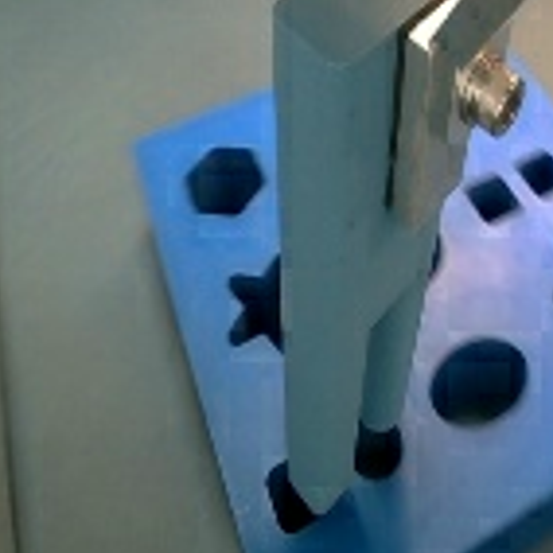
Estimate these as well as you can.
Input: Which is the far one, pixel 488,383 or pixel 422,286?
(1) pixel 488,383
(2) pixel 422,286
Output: (1)
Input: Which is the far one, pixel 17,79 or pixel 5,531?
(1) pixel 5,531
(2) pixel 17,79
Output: (2)
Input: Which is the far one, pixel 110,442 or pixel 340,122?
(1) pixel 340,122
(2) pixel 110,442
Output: (2)
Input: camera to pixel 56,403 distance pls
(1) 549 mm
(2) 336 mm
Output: (2)
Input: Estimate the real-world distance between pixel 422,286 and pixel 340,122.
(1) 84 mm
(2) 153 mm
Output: (1)
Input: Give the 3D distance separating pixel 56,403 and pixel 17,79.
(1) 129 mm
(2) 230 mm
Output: (2)
